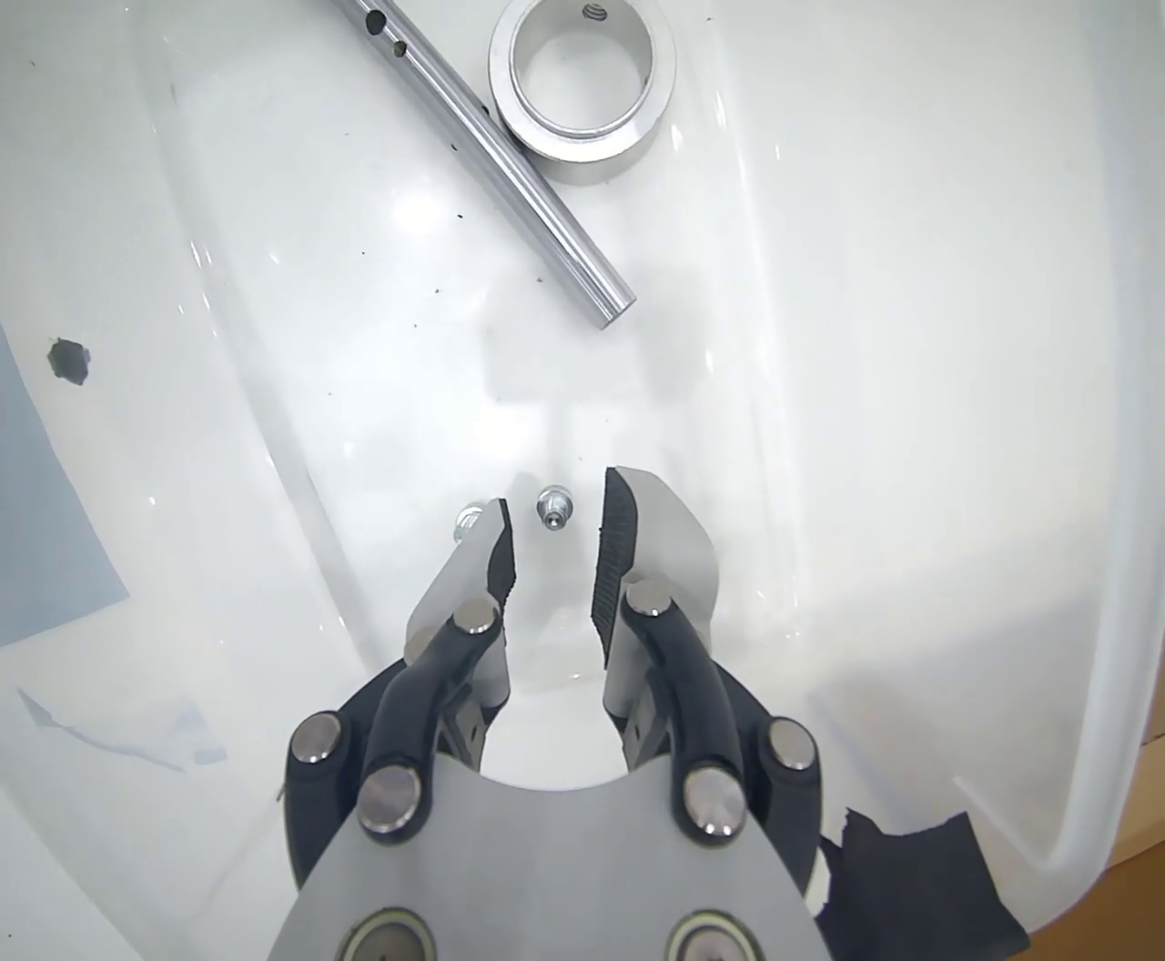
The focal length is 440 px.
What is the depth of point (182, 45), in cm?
12.1
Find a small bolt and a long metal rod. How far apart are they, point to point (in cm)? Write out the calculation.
Small bolt: pixel (551, 507), depth ≈ 15.8 cm
Long metal rod: pixel (508, 175), depth ≈ 12.9 cm
Difference across the image ≈ 10.4 cm
Depth difference = 15.8 − 12.9 = 2.9 cm
Total distance = √(difference across the image² + depth difference²) = √(10.4² + 2.9²) = 10.8 cm
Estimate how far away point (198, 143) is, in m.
0.129
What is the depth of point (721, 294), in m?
0.144
